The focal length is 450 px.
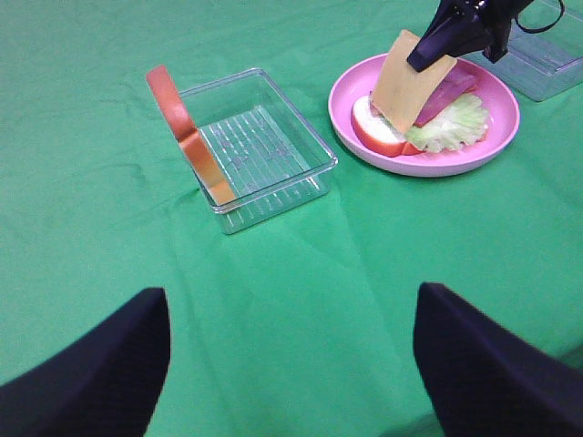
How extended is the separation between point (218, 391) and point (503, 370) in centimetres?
30.8

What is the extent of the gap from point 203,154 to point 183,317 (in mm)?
143

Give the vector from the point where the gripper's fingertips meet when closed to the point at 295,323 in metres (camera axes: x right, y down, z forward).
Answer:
(0.005, 0.074, 0.259)

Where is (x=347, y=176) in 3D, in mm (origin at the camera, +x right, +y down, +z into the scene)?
(63, -25, 489)

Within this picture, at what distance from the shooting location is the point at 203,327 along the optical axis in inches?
15.04

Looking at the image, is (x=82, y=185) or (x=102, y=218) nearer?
(x=102, y=218)

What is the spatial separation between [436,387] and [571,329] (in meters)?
0.330

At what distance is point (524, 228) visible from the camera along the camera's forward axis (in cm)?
43.3

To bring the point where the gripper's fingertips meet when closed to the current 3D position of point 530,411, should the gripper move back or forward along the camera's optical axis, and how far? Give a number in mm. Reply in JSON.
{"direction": "back", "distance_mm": 53}

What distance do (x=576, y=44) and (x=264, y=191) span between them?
51.4 cm

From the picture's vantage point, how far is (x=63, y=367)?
0.080 m

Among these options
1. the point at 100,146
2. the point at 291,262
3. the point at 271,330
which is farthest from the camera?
the point at 100,146

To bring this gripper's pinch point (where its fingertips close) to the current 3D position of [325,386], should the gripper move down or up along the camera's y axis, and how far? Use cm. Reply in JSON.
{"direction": "down", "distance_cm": 11.2}

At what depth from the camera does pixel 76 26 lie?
29.28 inches

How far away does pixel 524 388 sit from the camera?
0.071 metres

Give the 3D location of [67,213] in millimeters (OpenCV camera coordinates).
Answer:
(-232, 15, 475)

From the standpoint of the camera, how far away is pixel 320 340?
1.211 ft

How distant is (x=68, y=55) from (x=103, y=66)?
0.073 meters

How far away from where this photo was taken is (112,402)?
0.086 meters

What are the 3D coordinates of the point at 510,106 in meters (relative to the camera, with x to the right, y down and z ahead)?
(0.248, -0.103, 0.509)

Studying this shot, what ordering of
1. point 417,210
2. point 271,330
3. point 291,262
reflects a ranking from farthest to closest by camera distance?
point 417,210
point 291,262
point 271,330

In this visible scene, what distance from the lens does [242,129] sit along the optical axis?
0.548 m

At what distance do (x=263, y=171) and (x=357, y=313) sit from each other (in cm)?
19.3

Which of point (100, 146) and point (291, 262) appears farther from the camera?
point (100, 146)

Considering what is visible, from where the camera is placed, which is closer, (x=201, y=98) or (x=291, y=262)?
(x=291, y=262)

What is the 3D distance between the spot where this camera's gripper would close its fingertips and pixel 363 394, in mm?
254

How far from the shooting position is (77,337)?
0.383m
